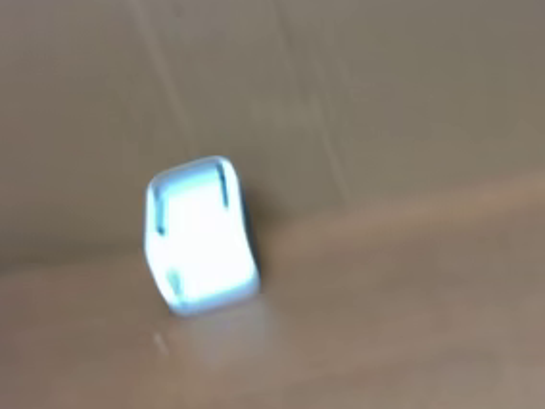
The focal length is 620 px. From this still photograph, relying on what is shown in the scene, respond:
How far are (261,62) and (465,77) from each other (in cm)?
19.6

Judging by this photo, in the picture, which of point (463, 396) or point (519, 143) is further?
point (519, 143)

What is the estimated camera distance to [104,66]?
26.39 inches

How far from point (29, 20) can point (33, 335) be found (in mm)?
317

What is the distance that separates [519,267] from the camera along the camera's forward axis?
45.8 cm

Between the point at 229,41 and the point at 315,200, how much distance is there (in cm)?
18.4

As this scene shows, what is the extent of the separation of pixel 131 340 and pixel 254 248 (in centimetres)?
14.7

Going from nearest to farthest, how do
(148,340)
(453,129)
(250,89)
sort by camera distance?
1. (148,340)
2. (453,129)
3. (250,89)

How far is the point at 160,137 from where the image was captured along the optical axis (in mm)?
691

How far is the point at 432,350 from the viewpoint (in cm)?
40.7

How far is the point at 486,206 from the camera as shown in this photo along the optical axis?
0.562 meters

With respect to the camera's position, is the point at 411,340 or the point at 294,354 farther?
the point at 294,354

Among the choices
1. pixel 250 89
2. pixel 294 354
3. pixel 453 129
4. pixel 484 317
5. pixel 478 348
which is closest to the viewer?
pixel 478 348

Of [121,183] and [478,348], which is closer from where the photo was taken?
[478,348]

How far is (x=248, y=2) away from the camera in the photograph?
596 millimetres

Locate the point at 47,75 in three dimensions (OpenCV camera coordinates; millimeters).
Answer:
(-235, -135, 697)

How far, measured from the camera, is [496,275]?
45.8 centimetres

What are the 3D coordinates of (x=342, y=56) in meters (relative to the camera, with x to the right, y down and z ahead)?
(0.068, -0.139, 0.593)

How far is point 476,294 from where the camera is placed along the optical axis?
1.464 ft

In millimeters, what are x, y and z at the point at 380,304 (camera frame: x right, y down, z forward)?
(86, 79, 481)

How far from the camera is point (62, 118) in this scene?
71.7 centimetres

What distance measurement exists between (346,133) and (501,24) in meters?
0.179

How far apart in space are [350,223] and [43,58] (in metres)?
0.364
